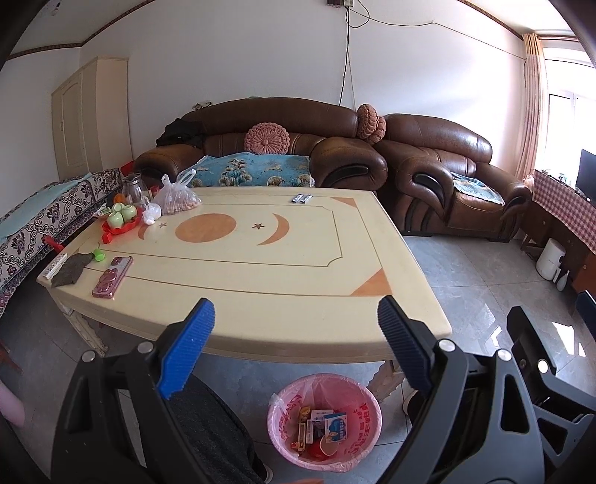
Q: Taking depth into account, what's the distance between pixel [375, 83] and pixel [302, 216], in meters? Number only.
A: 1.873
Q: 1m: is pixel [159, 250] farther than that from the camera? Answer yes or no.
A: No.
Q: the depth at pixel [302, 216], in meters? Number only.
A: 0.790
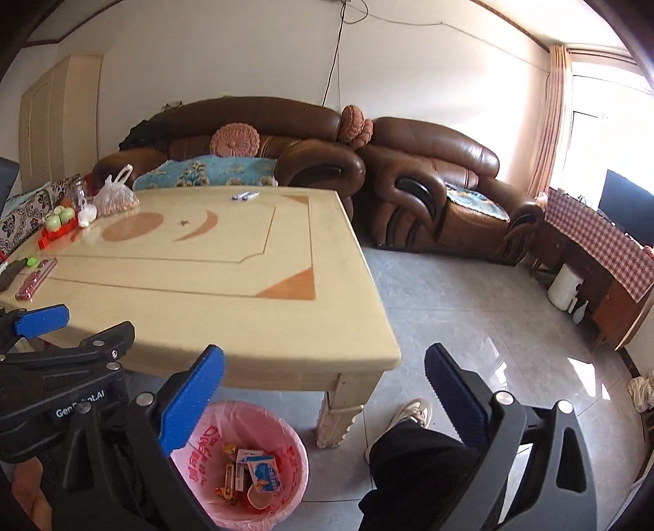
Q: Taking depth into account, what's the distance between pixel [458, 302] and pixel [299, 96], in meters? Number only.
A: 1.965
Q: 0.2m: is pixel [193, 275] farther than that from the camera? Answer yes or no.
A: Yes.
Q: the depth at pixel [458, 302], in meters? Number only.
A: 1.222
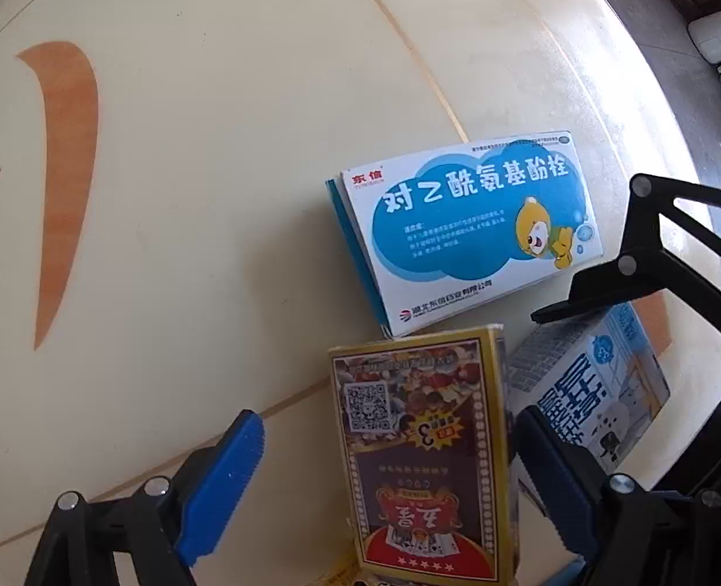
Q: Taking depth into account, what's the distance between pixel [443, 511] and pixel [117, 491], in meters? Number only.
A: 0.153
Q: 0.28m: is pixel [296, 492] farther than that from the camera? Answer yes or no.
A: No.
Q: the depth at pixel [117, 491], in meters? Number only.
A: 0.124
